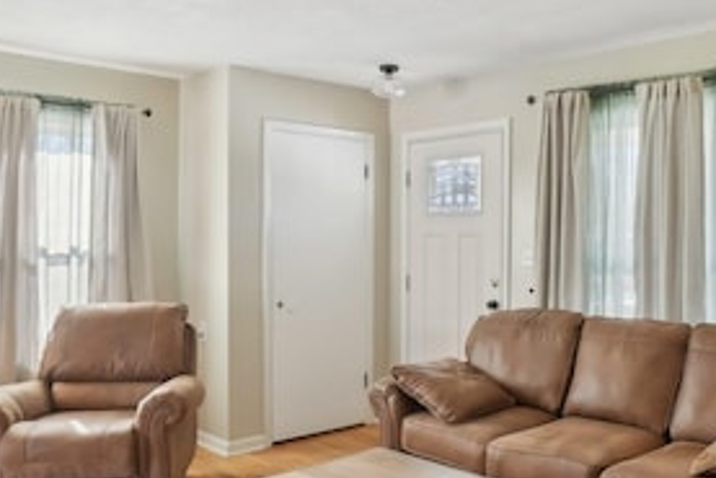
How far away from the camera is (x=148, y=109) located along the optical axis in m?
5.05

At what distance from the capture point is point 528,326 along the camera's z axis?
3.78 m

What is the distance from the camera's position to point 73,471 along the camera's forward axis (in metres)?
3.57

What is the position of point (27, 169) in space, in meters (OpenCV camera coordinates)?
(-1.83, -0.39, 4.56)

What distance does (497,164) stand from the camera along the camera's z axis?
460 cm

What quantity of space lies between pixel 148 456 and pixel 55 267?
5.27ft

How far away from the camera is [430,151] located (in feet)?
16.8

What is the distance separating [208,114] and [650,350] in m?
3.12

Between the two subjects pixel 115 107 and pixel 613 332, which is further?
pixel 115 107

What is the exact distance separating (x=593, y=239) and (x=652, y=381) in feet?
3.45

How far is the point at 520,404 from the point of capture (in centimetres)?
364

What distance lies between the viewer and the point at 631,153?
3.84m

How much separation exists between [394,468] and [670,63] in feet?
8.32

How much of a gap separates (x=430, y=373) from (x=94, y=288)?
2299 mm

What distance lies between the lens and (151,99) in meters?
5.07

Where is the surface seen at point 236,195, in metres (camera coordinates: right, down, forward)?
(-0.71, -0.27, 4.73)

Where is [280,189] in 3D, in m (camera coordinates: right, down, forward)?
(-0.46, -0.31, 4.92)

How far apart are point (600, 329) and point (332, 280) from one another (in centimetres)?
216

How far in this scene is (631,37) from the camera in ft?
12.4

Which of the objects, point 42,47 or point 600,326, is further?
point 42,47
